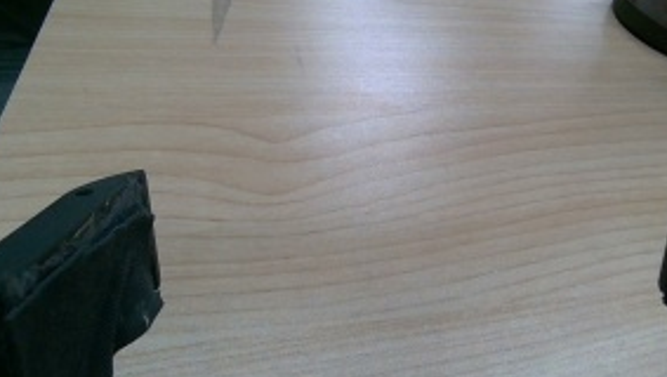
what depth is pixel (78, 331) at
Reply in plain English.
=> About 6.9 centimetres from the camera.
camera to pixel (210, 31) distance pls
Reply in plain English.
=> It's 22.8 centimetres away.
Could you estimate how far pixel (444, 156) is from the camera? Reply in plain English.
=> 18.2 centimetres.
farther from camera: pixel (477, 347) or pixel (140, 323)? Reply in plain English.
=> That would be pixel (477, 347).
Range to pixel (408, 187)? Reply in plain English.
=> I'd estimate 17.0 centimetres.
